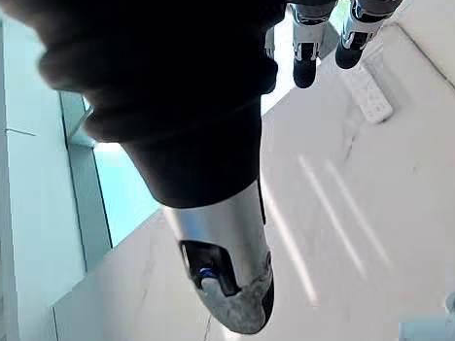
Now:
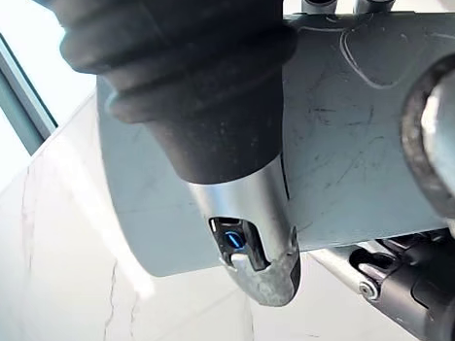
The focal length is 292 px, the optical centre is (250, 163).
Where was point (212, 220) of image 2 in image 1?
on the gripper
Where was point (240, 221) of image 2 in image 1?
moved
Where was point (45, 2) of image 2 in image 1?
on the gripper
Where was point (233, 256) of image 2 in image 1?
on the gripper
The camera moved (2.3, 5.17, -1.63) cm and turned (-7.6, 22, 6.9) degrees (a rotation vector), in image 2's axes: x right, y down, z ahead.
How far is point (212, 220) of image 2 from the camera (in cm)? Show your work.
In image 1: it moves with the camera, so can't triangulate
Estimated depth ≈ 7.1 cm
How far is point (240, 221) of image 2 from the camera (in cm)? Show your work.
In image 1: it moved, so can't triangulate
Estimated depth ≈ 7.2 cm
